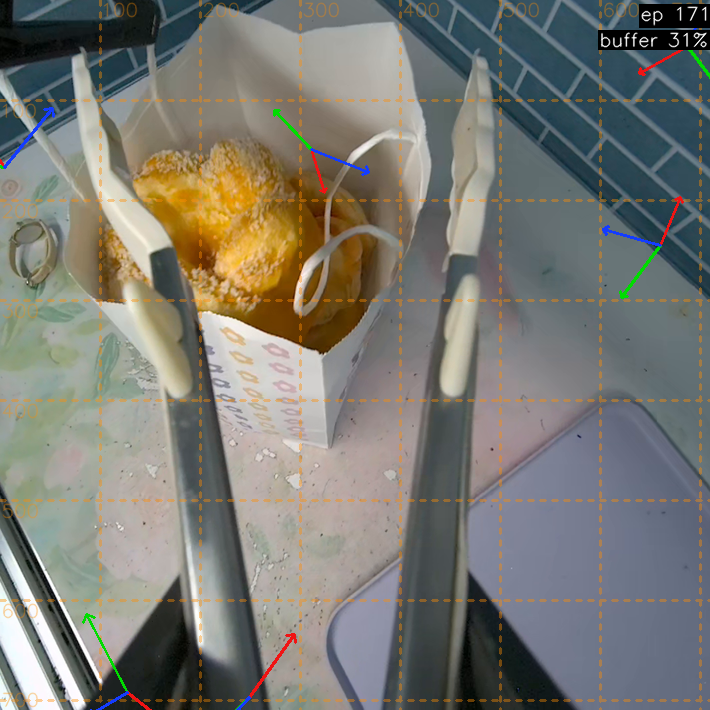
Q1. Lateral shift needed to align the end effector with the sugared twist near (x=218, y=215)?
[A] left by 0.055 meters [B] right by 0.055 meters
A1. [A] left by 0.055 meters

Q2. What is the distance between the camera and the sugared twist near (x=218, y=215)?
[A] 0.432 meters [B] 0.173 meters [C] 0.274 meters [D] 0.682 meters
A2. [C] 0.274 meters

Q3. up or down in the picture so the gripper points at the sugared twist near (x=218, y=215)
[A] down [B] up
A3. [B] up

